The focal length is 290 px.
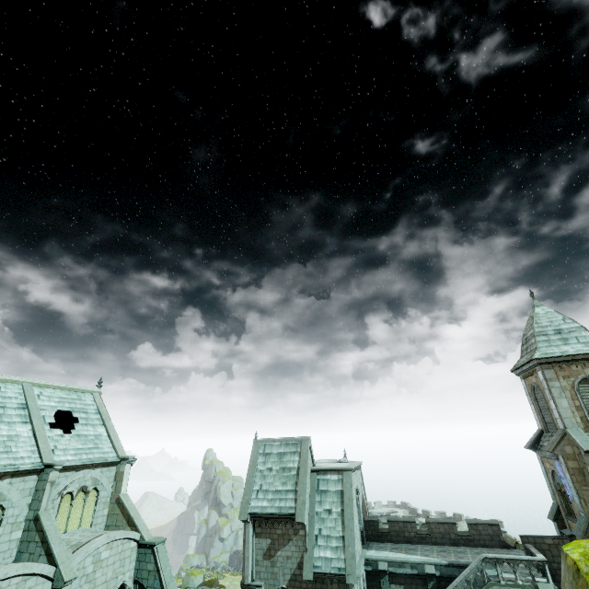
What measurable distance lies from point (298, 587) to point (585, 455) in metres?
21.4

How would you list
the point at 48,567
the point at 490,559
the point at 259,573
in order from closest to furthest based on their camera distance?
the point at 48,567
the point at 490,559
the point at 259,573

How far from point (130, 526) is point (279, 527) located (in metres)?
10.9

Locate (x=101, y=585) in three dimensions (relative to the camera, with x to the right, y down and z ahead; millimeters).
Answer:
(-11631, 17571, 17766)

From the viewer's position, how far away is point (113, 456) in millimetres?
23422

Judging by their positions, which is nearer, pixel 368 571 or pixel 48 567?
pixel 48 567

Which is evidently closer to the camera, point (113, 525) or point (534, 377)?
point (113, 525)

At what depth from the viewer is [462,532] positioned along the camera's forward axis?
968 inches

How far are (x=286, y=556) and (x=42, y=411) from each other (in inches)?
832

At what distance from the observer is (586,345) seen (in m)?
22.0

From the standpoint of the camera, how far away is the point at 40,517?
56.5ft

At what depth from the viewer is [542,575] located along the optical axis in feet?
60.5

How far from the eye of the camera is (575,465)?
64.6ft

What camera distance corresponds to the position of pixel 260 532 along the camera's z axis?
23.1 m

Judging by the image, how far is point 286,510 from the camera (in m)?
22.8

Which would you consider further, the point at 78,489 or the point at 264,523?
the point at 264,523

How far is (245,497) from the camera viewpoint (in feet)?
80.1

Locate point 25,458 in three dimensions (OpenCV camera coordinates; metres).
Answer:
(-16.77, 10.23, 18.34)

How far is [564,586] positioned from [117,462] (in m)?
27.9

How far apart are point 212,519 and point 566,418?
86.4 meters

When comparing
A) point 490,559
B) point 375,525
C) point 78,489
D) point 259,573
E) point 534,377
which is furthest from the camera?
point 375,525

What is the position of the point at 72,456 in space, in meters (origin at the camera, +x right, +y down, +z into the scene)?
(-15.77, 11.46, 20.89)

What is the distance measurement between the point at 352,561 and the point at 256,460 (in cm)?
1023
